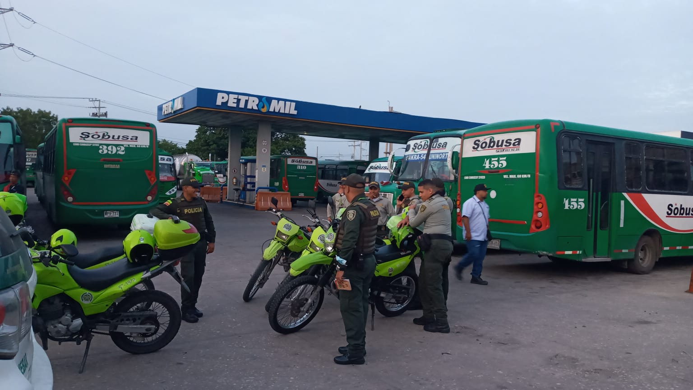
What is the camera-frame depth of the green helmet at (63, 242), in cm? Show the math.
Edges: (49, 242), (77, 242)
Actual size parallel to the image plane: about 26.9 cm
Size in the image = 77 - 49 = 28 px
Focal length: about 520 px
Depth = focal length * actual size / size in the image = 520 * 26.9 / 28 = 499.6 cm
